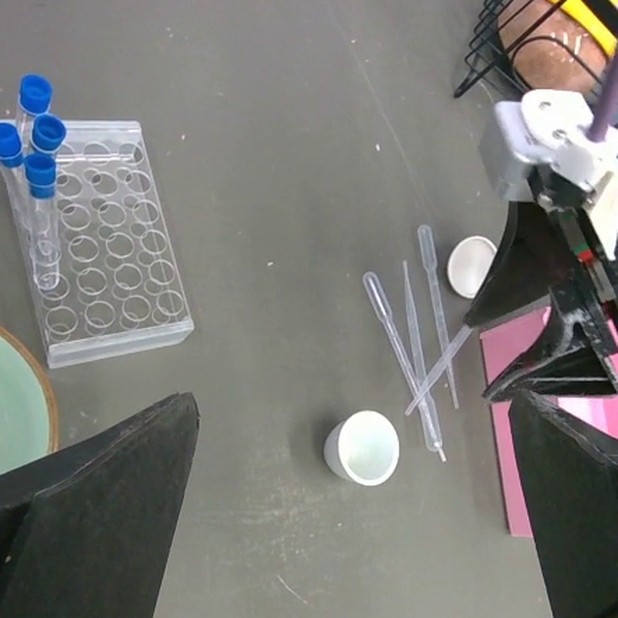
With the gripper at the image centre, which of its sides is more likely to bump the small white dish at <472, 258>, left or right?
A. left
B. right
B
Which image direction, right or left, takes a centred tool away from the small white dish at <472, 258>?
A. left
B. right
A
